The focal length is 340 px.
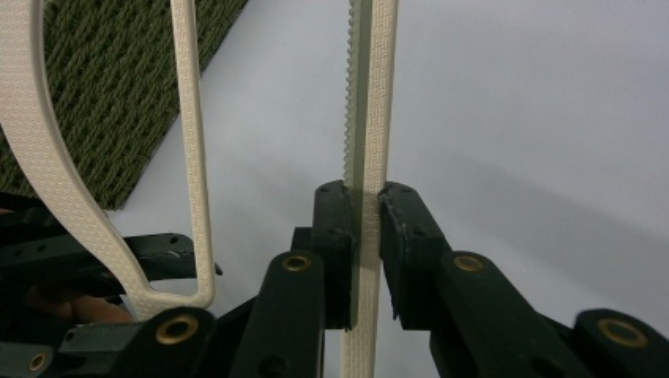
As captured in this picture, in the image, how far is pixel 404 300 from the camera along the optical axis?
0.074 m

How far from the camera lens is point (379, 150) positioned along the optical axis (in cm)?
8.9

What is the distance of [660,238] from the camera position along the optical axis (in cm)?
14.4

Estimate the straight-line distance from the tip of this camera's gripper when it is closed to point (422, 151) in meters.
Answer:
0.107

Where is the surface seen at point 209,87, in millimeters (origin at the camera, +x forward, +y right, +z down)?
(327, -119, -97)

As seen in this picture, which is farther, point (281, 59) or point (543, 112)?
point (281, 59)

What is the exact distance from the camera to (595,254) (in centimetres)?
15.3

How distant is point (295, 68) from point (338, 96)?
5.4 cm

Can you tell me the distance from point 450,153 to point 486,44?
0.231 feet

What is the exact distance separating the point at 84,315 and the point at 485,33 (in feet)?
0.909

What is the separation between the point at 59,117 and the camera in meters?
0.262

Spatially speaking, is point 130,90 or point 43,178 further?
point 130,90

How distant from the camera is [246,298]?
242 millimetres

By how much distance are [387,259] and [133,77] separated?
0.954 feet

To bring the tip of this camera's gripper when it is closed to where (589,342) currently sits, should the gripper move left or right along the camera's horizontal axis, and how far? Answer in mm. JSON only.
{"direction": "right", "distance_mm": 31}

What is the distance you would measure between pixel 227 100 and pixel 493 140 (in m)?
0.226

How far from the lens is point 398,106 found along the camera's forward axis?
0.222 m

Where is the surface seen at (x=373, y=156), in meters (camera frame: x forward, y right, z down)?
(0.090, 0.010, -0.008)

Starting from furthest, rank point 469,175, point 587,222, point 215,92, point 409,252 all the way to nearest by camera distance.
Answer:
point 215,92
point 469,175
point 587,222
point 409,252

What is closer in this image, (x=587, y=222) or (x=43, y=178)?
(x=43, y=178)

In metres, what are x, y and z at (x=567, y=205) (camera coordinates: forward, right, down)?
(0.163, 0.112, 0.008)

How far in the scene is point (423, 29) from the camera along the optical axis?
0.747 ft

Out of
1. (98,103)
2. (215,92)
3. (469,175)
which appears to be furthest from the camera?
(215,92)

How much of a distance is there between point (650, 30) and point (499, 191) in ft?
0.339

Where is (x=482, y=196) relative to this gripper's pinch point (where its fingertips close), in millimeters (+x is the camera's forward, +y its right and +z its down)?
(71, 70, -3)

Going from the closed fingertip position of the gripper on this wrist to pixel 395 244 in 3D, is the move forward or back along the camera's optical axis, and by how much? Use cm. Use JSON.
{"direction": "back", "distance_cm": 3.5}

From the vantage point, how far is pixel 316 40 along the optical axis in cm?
27.3
